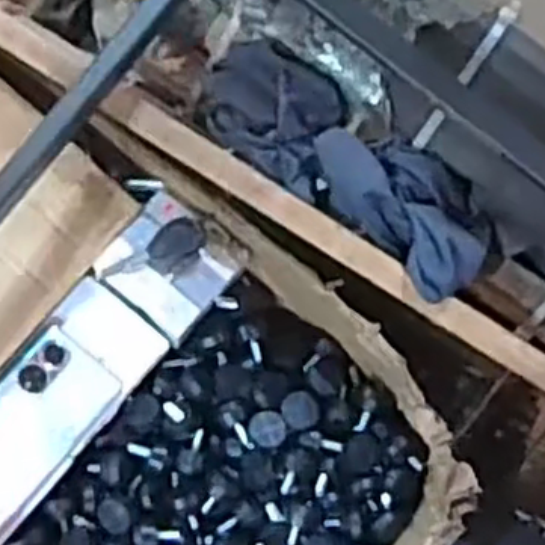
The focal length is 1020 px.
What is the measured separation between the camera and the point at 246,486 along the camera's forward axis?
2.458 feet

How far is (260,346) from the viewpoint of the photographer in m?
0.76

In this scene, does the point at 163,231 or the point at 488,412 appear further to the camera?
the point at 488,412

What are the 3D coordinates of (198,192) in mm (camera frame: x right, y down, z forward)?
(-52, -56, 717)

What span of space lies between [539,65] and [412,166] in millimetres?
106

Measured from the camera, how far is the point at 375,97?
0.69 m

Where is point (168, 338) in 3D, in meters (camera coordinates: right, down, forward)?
(-0.077, 0.049, 0.747)

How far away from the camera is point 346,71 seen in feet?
2.28

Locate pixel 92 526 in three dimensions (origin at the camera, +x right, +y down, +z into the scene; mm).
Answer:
(-132, 186, 733)

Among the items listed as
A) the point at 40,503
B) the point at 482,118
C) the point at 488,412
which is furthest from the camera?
the point at 488,412

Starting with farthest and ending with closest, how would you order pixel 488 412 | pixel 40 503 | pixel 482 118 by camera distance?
pixel 488 412 → pixel 40 503 → pixel 482 118

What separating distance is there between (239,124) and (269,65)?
0.04 meters

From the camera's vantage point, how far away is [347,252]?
2.228 ft

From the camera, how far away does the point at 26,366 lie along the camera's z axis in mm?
733

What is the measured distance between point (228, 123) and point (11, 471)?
0.29 meters

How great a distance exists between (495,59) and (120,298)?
0.31m

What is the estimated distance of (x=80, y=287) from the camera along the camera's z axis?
749 mm

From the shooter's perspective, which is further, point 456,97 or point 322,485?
point 322,485

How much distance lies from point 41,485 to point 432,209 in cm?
33.6

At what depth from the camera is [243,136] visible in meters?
0.71

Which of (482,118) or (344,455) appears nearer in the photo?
(482,118)

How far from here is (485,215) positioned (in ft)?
2.33

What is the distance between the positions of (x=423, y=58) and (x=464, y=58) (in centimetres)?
2.9
